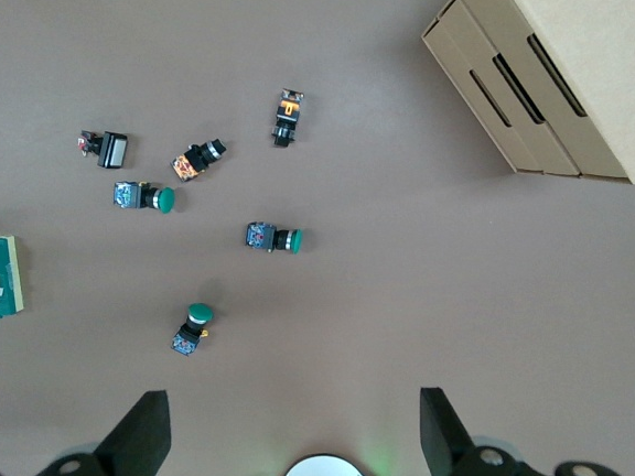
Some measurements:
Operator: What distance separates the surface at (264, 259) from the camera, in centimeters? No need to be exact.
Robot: Close to 66 centimeters.
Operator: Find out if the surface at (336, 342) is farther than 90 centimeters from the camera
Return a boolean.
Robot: False
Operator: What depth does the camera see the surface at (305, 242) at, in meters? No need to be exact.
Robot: 0.66 meters.
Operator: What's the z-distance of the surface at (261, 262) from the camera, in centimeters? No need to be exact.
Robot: The surface at (261, 262) sits about 66 centimeters away.
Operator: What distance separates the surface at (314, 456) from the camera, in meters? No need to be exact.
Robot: 0.73 meters from the camera.
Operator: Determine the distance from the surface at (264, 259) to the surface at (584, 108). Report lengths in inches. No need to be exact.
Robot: Close to 18 inches.
